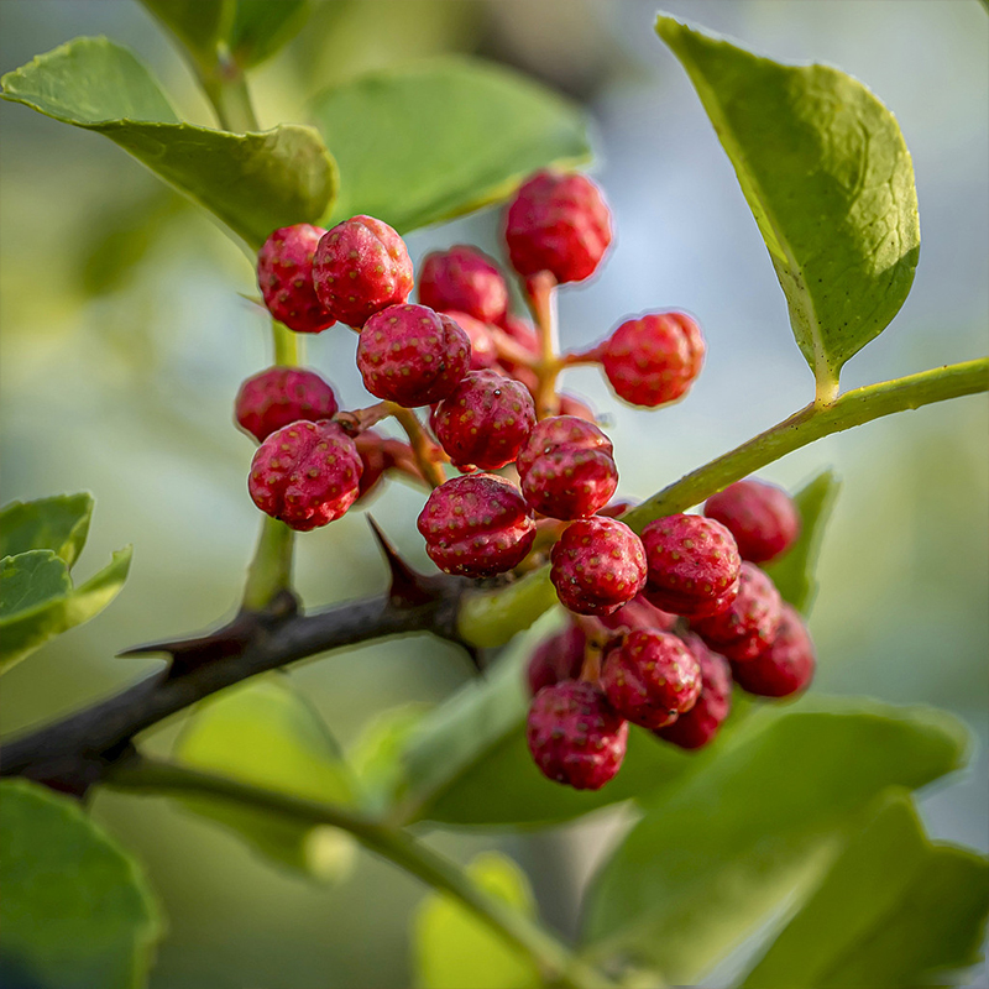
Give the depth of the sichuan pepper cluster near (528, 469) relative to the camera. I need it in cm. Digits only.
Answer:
6.6
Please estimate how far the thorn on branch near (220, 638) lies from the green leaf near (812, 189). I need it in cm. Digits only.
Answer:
3.2
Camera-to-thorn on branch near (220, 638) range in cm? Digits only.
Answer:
7.4
